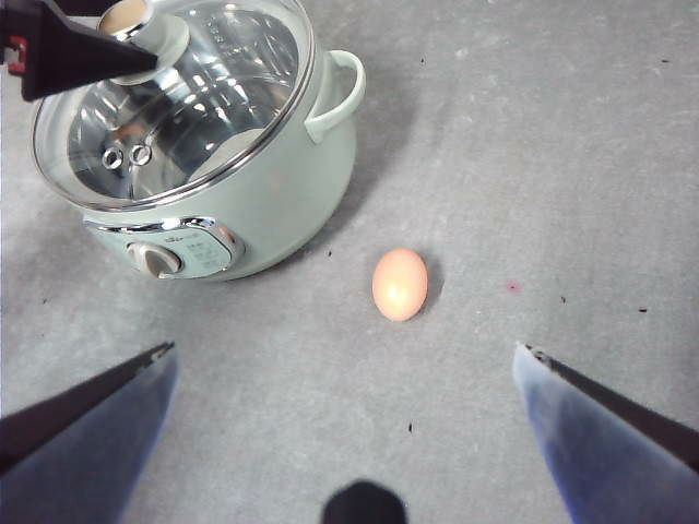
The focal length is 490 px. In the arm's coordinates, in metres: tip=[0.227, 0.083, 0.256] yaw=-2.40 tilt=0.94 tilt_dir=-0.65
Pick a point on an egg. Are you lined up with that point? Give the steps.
Egg: pixel (399, 284)
Going straight down, the gripper lands at: (437, 479)
Offset right in the image ≈ -0.015 m
Offset up in the image ≈ 0.130 m
Image right, in the arm's axes = (cos(yaw), sin(yaw)) = (cos(-2.40), sin(-2.40)) = (-0.737, -0.675)
Image up, in the arm's axes = (-sin(yaw), cos(yaw)) = (0.675, -0.737)
Move = offset right × image right + offset up × image up = -0.015 × (-0.737, -0.675) + 0.130 × (0.675, -0.737) = (0.099, -0.086) m
Target = tip + move = (0.227, 0.083) + (0.099, -0.086) = (0.326, -0.003) m
Distance to move = √(0.099² + (-0.086)²) = 0.131 m
Lined up (within 0.02 m)? 0.131 ≥ 0.02, so no
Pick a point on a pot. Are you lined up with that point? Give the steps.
Pot: pixel (198, 143)
Going straight down, the gripper lands at: (437, 479)
Offset right in the image ≈ -0.204 m
Offset up in the image ≈ 0.300 m
Image right, in the arm's axes = (cos(yaw), sin(yaw)) = (cos(-2.40), sin(-2.40)) = (-0.737, -0.675)
Image up, in the arm's axes = (-sin(yaw), cos(yaw)) = (0.675, -0.737)
Move = offset right × image right + offset up × image up = -0.204 × (-0.737, -0.675) + 0.300 × (0.675, -0.737) = (0.353, -0.083) m
Target = tip + move = (0.227, 0.083) + (0.353, -0.083) = (0.580, 0.000) m
Distance to move = √(0.353² + (-0.083)²) = 0.363 m
Lined up (within 0.02 m)? 0.363 ≥ 0.02, so no
